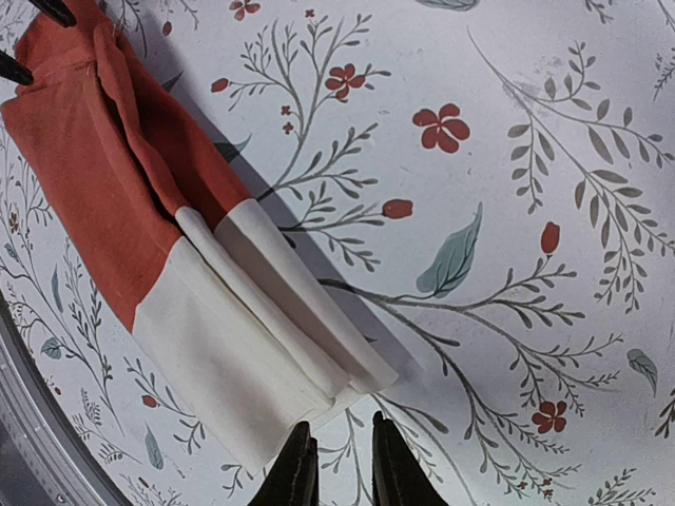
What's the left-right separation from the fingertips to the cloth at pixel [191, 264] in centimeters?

5 cm left

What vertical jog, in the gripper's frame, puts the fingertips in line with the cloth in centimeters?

4 cm up

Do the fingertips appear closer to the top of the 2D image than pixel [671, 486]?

yes

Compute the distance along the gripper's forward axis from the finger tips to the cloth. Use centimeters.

4 cm

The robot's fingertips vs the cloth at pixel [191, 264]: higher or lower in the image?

lower

